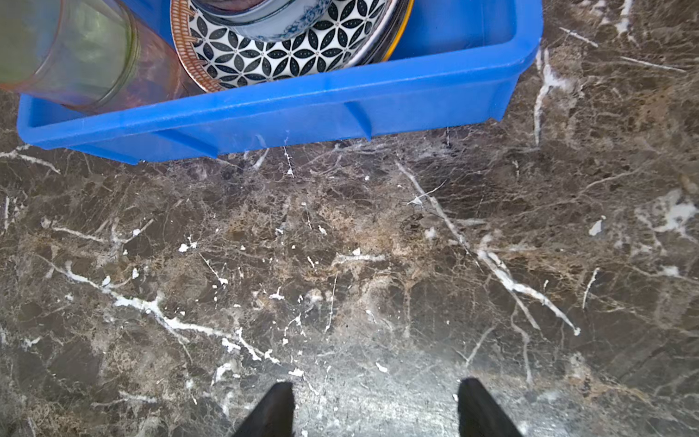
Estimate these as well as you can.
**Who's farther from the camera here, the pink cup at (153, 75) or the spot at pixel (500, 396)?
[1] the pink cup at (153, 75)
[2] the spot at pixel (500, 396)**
1

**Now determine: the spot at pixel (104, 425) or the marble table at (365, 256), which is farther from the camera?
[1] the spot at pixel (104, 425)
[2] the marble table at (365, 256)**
1

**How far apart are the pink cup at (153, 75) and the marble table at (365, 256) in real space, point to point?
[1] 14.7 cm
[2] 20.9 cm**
2

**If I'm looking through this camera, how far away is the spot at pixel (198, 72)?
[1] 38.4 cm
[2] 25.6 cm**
2

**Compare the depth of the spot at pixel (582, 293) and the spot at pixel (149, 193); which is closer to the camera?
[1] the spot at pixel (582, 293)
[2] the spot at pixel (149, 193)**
1

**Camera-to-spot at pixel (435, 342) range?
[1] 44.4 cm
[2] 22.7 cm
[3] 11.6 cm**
2

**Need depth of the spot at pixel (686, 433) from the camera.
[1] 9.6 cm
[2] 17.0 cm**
2

